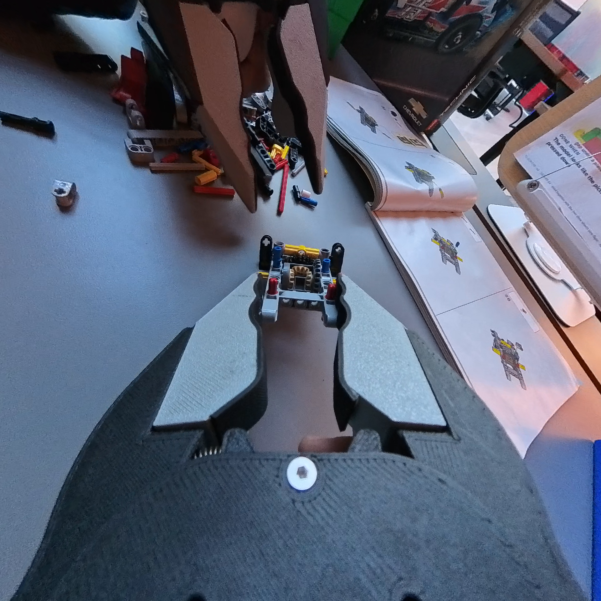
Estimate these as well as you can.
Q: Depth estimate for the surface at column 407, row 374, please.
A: approximately 7.6 centimetres
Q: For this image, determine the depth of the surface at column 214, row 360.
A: approximately 8.0 centimetres
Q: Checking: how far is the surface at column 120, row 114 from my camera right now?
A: approximately 19.2 centimetres
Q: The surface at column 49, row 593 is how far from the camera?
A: approximately 3.9 centimetres
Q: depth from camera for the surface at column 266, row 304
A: approximately 12.8 centimetres
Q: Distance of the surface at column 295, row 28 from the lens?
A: approximately 14.8 centimetres
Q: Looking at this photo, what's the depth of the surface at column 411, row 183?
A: approximately 28.5 centimetres
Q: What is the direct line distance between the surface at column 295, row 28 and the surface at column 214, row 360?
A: approximately 19.4 centimetres
